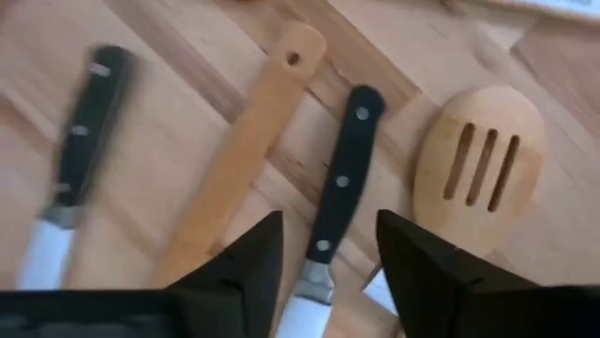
Where's the slotted wooden spoon located at 479,164 relative to you, gripper frame, all three ways?
Right: 8.2cm, up: 0.2cm, forward: 5.5cm
Where is the wooden handle located at 251,141 left-right relative to the gripper fingers, and how far?
Left: 4.1cm
How far forward, along the gripper's axis, is the wooden handle located at 251,141 from the tips of the jaws?
About 7.3cm
What is the vertical displacement of the wooden handle located at 251,141 from the gripper axis in the gripper frame?
Up: 0.9cm
